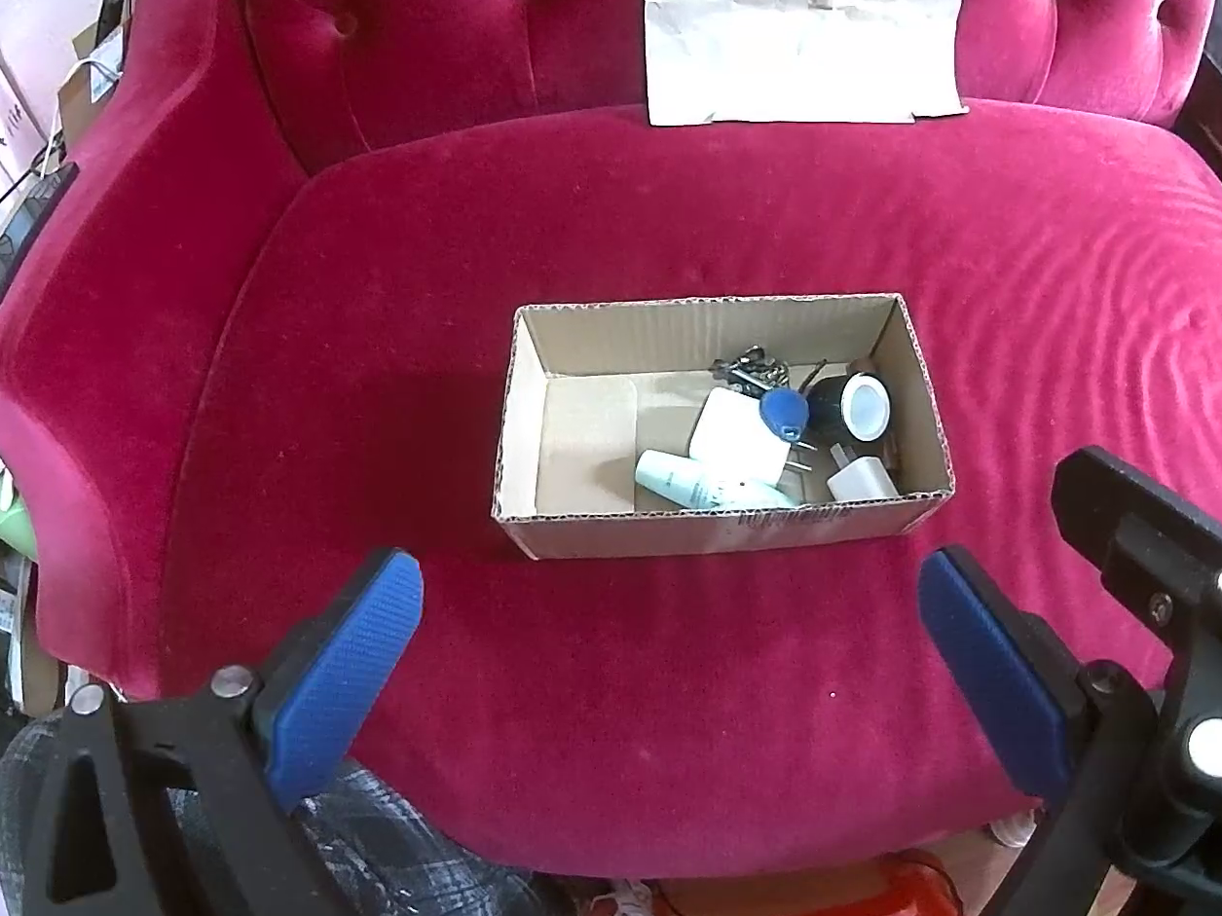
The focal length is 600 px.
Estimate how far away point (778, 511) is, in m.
0.258
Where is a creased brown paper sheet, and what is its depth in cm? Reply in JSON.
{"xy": [803, 18], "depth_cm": 46.6}
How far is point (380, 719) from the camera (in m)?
0.268
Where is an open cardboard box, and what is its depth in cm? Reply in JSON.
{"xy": [579, 530], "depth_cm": 27.0}
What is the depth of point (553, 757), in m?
0.262
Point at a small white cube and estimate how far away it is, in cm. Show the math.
Pixel: (862, 483)
Endpoints: (827, 481), (889, 477)
Apparent span = sqrt((889 - 827)**2 + (481 - 477)**2) = 62 px
Physical span ~ 3.3 cm
Depth = focal length * physical span / apparent span = 600 * 3.3 / 62 = 31.9 cm
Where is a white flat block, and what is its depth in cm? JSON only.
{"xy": [737, 437], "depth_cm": 31.9}
